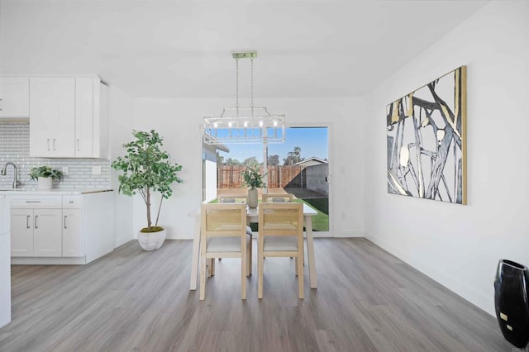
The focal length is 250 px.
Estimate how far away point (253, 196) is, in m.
3.068
